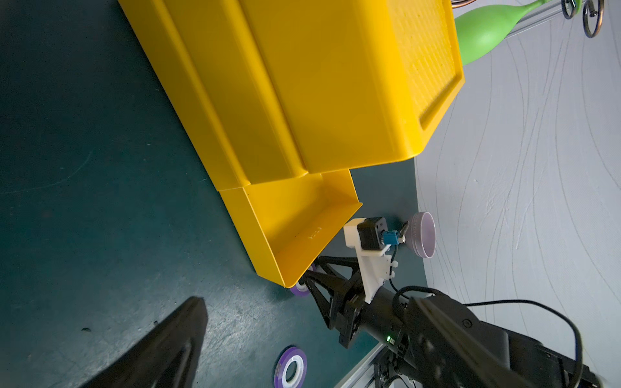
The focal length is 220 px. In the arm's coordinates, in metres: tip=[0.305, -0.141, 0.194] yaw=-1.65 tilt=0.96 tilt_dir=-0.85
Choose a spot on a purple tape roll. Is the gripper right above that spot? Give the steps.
Purple tape roll: at (294, 354)
Where the gripper would land: (183, 262)
Offset right in the image: about 0.150 m
Offset up in the image: about -0.133 m
Image right, in the arm's axes = (cos(yaw), sin(yaw)) = (cos(-1.65), sin(-1.65)) = (-0.079, -0.997)
Image up, in the arm's axes = (-sin(yaw), cos(yaw)) = (0.997, -0.079)
Move = offset right * image right + offset up * image up = 0.150 * (-0.079, -0.997) + (-0.133) * (0.997, -0.079) = (-0.144, -0.139) m
Goal = tip + move = (0.305, -0.141) + (-0.144, -0.139) = (0.161, -0.280) m
Distance to move = sqrt((-0.144)^2 + (-0.139)^2) = 0.200 m
Lined up (within 0.02 m)? 0.200 >= 0.02, so no
